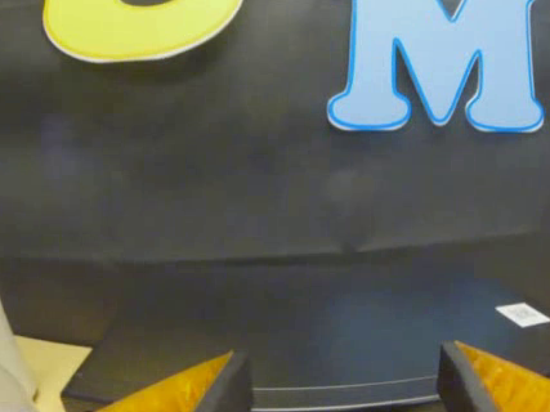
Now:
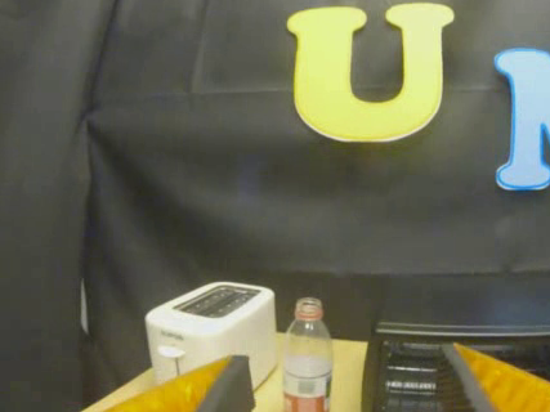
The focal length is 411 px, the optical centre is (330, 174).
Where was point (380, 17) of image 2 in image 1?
out of view
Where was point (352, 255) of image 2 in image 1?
[116, 235]
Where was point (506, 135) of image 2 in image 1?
[344, 54]
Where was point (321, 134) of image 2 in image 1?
[70, 55]
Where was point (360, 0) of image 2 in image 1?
out of view
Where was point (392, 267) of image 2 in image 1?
[174, 250]
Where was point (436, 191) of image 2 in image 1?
[231, 133]
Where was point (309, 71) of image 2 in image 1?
out of view
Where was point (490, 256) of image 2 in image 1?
[320, 230]
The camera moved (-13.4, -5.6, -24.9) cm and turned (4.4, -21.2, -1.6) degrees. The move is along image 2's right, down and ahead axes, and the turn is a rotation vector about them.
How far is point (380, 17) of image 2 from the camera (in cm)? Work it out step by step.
In image 1: out of view, so can't triangulate
Depth by eye ≈ 82.6 cm
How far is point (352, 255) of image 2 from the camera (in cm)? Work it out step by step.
In image 1: (116, 235)
Lens distortion: too large to triangulate
Depth by eye ≈ 79.8 cm
